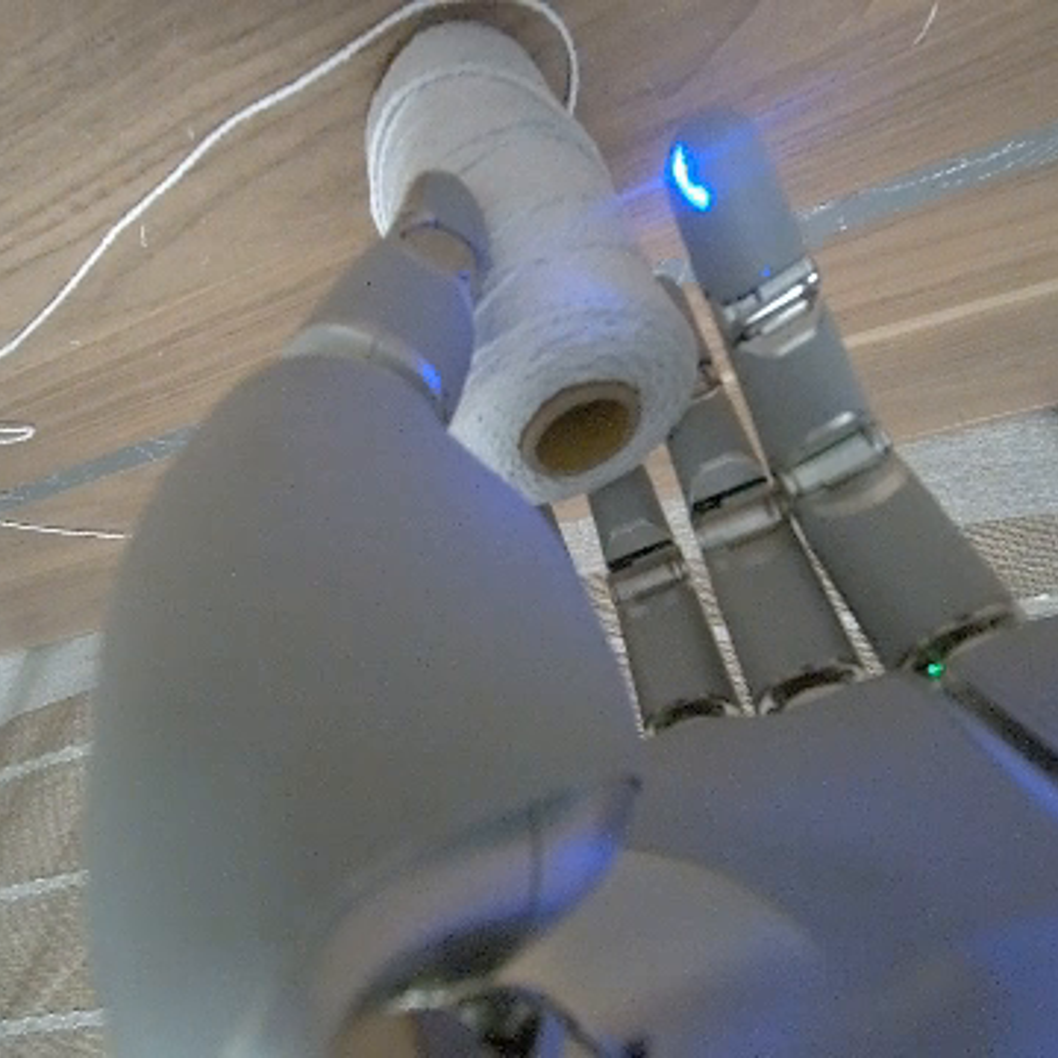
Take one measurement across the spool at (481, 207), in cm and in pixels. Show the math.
Actual size ~ 10.5 cm
Edges: (402, 55), (621, 474)
Apparent size = sqrt((621 - 402)**2 + (474 - 55)**2) = 473 px
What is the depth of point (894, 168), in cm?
21.3
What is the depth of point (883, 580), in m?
0.095
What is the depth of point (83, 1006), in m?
0.565
